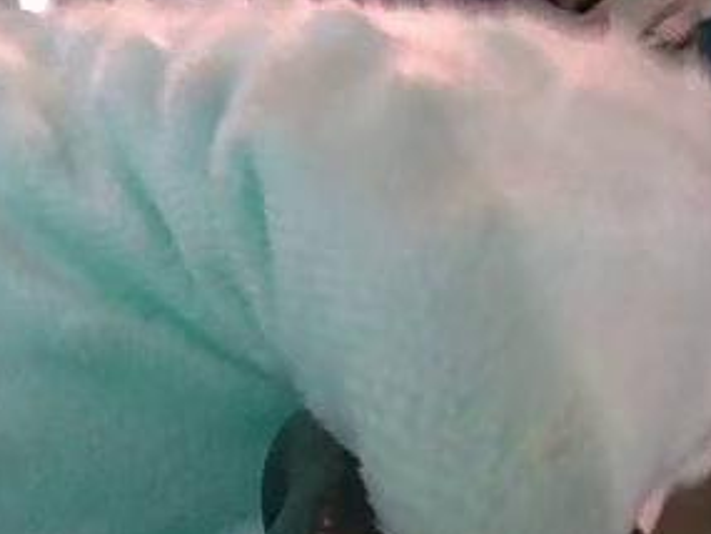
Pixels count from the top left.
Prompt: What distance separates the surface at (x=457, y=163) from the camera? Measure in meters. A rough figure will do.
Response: 0.08 meters.

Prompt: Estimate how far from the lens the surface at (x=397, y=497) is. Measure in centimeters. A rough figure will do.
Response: 6 centimeters.

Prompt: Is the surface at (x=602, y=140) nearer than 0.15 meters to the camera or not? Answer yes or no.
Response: Yes.

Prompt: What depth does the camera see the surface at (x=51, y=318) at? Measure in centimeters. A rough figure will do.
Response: 11 centimeters.

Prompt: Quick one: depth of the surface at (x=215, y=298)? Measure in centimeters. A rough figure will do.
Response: 10 centimeters.

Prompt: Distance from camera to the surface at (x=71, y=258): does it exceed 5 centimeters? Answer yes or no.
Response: Yes.

